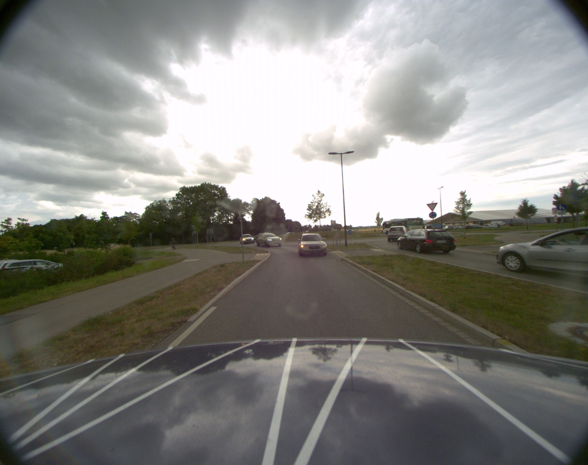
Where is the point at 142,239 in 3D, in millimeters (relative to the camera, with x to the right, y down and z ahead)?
(-43951, 1419, 59388)

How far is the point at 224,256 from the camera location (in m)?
15.2

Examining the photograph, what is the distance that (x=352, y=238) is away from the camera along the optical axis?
29999 millimetres

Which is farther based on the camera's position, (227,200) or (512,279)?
(227,200)

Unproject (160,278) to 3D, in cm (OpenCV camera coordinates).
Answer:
(-564, 183, 867)

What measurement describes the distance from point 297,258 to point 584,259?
1048cm

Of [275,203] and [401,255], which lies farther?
[275,203]

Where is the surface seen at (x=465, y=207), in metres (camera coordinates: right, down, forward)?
(19.18, -3.06, 23.21)

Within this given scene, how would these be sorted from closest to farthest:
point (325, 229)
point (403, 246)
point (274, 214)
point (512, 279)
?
point (512, 279), point (403, 246), point (325, 229), point (274, 214)

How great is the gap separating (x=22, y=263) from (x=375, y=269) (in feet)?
101

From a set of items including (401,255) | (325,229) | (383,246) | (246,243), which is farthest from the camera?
(325,229)

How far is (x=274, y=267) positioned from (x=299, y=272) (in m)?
1.88

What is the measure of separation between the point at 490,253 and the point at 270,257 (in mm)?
13099

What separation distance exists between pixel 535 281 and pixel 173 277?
12396 mm

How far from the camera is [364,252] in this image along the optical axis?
14.8m

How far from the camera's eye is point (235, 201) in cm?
6387

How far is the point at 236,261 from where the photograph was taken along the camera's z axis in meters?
12.5

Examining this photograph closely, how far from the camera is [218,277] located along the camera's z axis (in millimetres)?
7860

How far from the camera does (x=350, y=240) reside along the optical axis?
89.3 ft

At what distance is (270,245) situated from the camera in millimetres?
25206

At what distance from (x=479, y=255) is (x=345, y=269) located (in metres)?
8.32

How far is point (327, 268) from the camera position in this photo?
9.28 m

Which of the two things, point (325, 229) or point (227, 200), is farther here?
point (227, 200)
